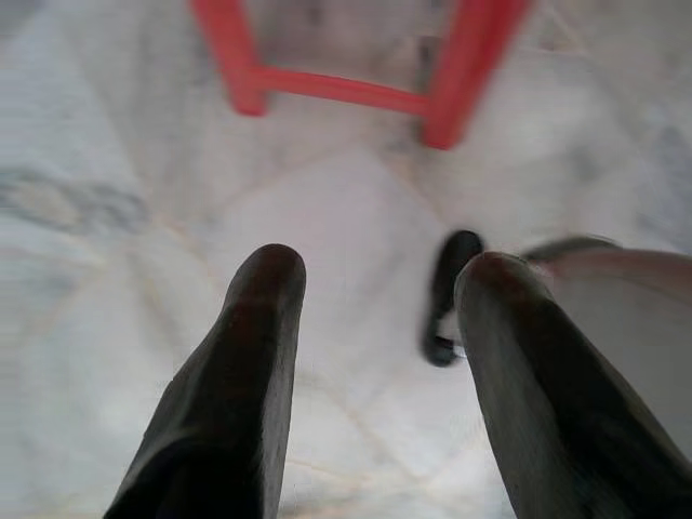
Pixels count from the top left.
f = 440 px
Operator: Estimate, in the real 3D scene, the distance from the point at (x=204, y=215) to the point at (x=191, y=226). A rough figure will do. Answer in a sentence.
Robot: The real-world distance between the point at (x=204, y=215) and the point at (x=191, y=226) is approximately 25 mm.
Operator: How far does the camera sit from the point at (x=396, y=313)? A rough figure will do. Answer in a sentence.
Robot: From where the picture was taken, the point at (x=396, y=313) is about 646 mm away.
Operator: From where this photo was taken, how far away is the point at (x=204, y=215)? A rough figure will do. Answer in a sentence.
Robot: The z-distance from the camera to the point at (x=204, y=215) is 648 mm.
